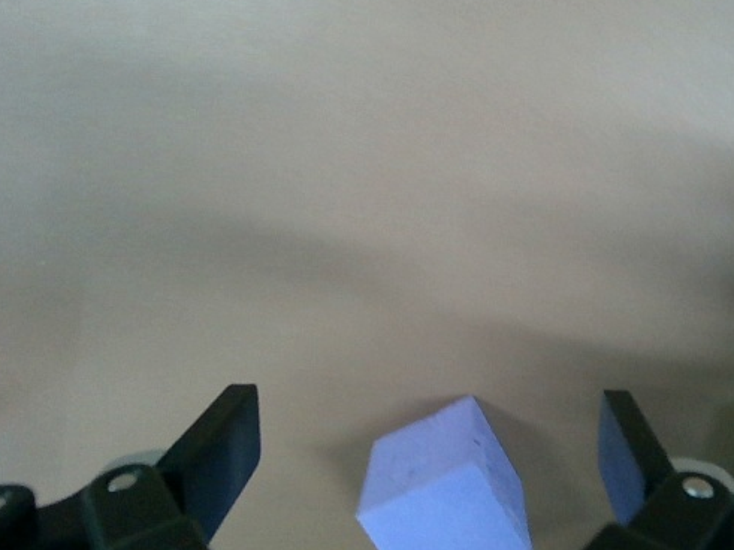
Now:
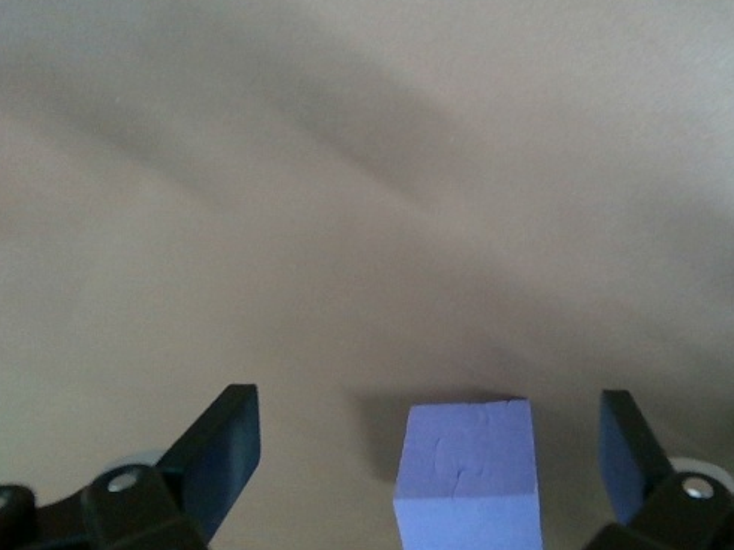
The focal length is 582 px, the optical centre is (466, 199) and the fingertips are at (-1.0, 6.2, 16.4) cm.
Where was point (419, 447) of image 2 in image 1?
[382, 467]
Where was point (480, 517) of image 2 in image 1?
[438, 503]
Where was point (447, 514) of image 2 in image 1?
[408, 512]
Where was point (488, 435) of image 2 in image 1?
[438, 434]
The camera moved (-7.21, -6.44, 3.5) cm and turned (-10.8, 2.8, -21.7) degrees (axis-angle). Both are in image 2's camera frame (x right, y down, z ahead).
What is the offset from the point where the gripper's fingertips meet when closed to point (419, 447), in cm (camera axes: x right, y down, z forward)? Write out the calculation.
Same point in image 1: (382, 467)
Lens distortion: small
Corrected for the turn = (382, 467) rotated by (10.8, -2.8, 21.7) degrees = (290, 296)
Disparity in y = 296 - 447 = -151 px
Pixels from centre = 296 - 199 = 97 px
Depth = (focal length × move down - pixels from centre × move ahead) / disparity = (582 × (-6.44) - 97 × 3.5) / (-151) = (-3748.08 - 339.5) / (-151) = -4087.58 / (-151) = 27.1 cm
Right of the camera ≈ -2.2 cm
Down from the camera ≈ 11.7 cm
Offset = (right, down, depth) - fingertips = (-2.2, 11.7, 27.1) - (-1.0, 6.2, 16.4) = (-1.2, 5.5, 10.7) cm
If I closed now, would that point be between the fingertips? no
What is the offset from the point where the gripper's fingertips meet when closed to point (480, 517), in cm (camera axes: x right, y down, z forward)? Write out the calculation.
Same point in image 1: (438, 503)
Lens distortion: small
Corrected for the turn = (438, 503) rotated by (10.8, -2.8, 21.7) degrees = (329, 344)
Disparity in y = 344 - 517 = -173 px
Pixels from centre = 344 - 199 = 145 px
Depth = (focal length × move down - pixels from centre × move ahead) / disparity = (582 × (-6.44) - 145 × 3.5) / (-173) = (-3748.08 - 507.5) / (-173) = -4255.58 / (-173) = 24.6 cm
Right of the camera ≈ 0.6 cm
Down from the camera ≈ 13.6 cm
Offset = (right, down, depth) - fingertips = (0.6, 13.6, 24.6) - (-1.0, 6.2, 16.4) = (1.6, 7.4, 8.2) cm
If I closed now, would that point be between the fingertips? no
